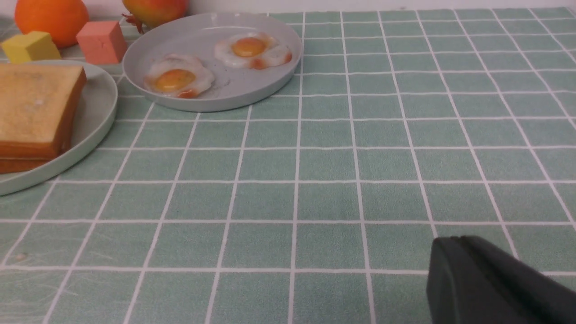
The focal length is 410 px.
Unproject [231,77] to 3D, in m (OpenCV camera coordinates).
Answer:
(-0.069, -0.097, 0.433)

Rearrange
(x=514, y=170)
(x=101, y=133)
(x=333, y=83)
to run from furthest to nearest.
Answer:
1. (x=333, y=83)
2. (x=101, y=133)
3. (x=514, y=170)

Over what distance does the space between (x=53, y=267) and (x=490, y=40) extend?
47.8cm

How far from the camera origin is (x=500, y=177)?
0.312 metres

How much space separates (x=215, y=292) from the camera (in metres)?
0.255

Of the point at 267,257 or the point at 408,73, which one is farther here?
the point at 408,73

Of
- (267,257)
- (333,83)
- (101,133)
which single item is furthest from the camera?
(333,83)

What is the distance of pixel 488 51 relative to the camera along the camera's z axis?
44.8cm

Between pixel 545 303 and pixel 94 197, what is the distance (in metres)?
0.316

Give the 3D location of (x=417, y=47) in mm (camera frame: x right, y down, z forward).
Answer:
(137, -138, 464)

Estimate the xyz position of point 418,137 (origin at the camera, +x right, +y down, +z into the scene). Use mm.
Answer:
(105, -28, 352)

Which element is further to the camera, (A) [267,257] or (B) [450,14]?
(B) [450,14]

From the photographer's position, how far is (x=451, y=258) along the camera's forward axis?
96mm

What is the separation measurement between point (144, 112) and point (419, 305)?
30.3 cm

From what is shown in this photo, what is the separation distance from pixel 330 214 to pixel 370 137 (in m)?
0.094

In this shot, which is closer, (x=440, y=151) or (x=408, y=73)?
(x=440, y=151)

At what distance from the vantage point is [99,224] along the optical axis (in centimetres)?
29.9

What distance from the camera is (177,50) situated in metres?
0.482

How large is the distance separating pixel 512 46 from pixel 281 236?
0.352 m

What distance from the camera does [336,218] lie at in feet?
0.958

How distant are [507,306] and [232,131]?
312mm

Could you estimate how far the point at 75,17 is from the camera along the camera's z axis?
485mm

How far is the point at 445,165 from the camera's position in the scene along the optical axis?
1.064 ft
